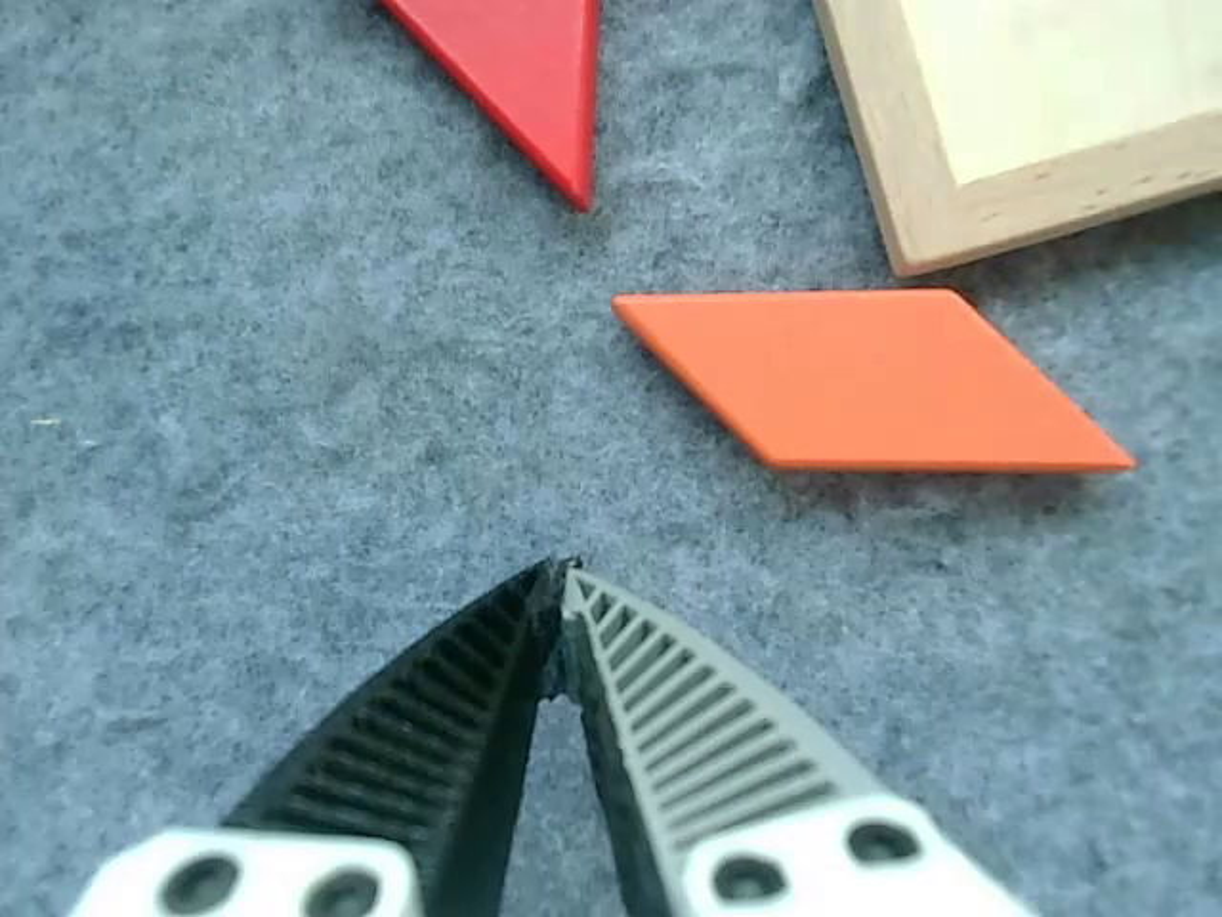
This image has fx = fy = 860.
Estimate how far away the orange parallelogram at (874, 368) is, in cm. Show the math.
Physical size ≈ 2.5 cm
Edge pixels: (873, 471), (875, 291)
Size in pixels = √((875 - 873)² + (471 - 291)²) = 180 px
Depth = focal length · physical size / size in pixels = 860 · 2.5 / 180 = 11.9 cm
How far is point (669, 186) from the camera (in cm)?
13.6
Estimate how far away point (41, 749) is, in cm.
14.8
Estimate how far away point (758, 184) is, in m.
0.133
